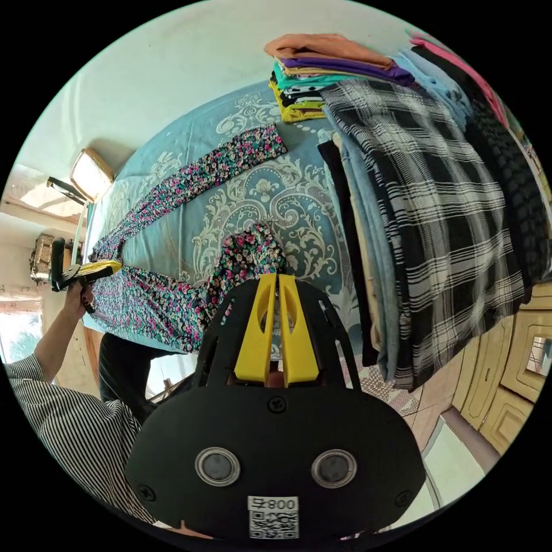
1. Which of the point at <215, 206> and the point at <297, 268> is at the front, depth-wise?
the point at <297, 268>
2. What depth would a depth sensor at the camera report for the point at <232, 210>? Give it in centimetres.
roughly 30 centimetres
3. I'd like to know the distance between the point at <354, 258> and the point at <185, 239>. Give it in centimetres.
roughly 35 centimetres
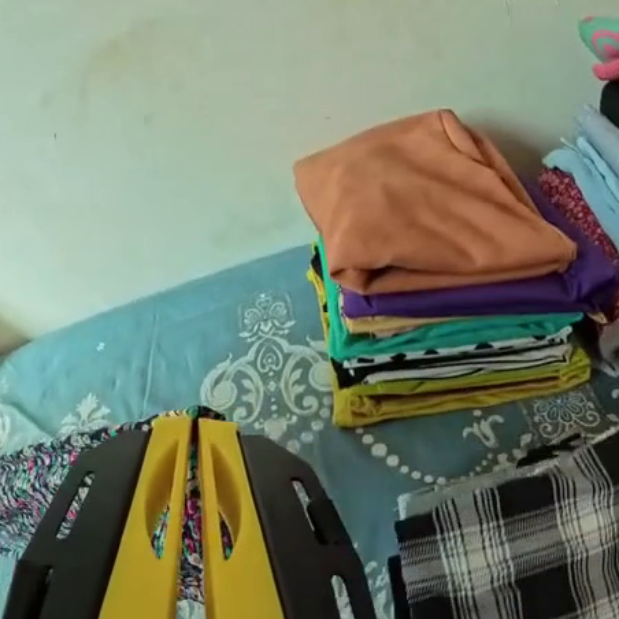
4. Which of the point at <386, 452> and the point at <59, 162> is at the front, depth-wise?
the point at <386, 452>
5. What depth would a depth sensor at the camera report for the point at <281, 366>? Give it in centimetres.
roughly 58 centimetres
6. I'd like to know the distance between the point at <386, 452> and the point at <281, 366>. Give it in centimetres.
roughly 21 centimetres
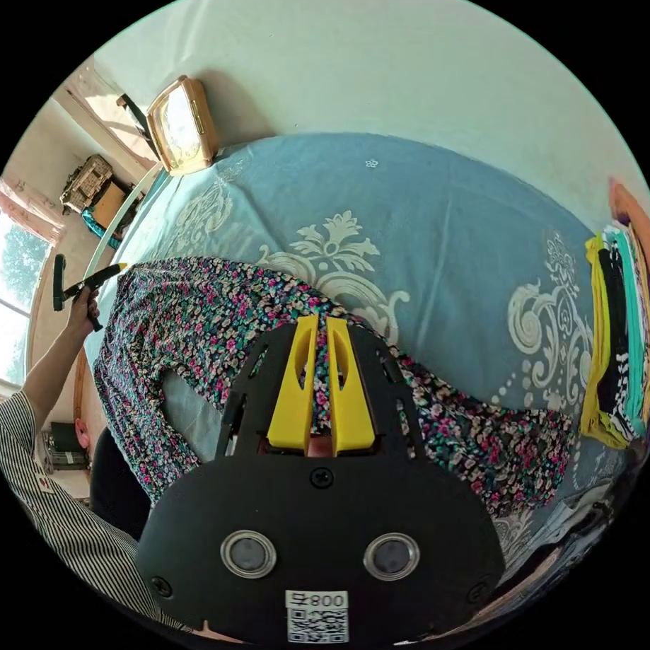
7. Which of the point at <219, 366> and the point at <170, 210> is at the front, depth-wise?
the point at <219, 366>
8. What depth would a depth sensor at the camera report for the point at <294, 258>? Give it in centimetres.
roughly 26 centimetres
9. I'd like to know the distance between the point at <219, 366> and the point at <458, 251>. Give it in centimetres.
roughly 34 centimetres
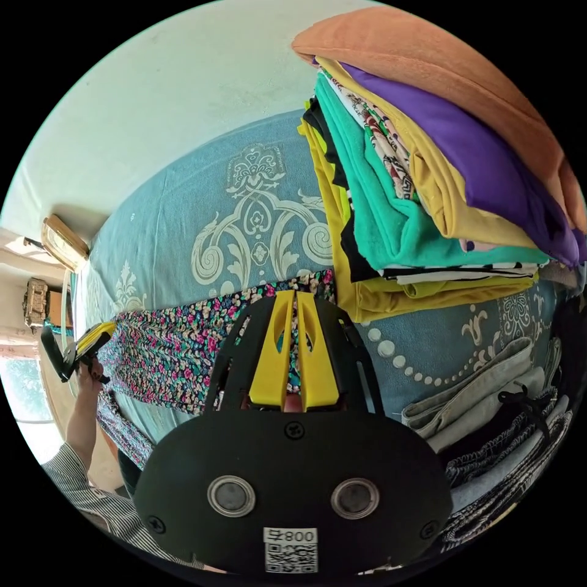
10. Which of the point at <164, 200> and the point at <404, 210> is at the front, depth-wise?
the point at <404, 210>
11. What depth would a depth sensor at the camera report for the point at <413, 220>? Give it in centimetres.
roughly 6 centimetres
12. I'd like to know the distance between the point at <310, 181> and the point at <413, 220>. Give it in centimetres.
roughly 19 centimetres
